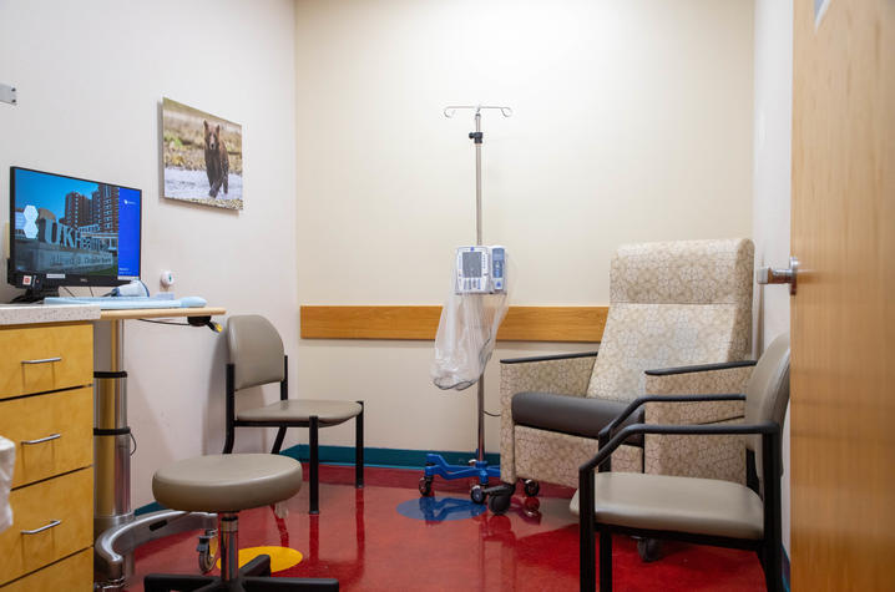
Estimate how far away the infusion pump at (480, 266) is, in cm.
325.4
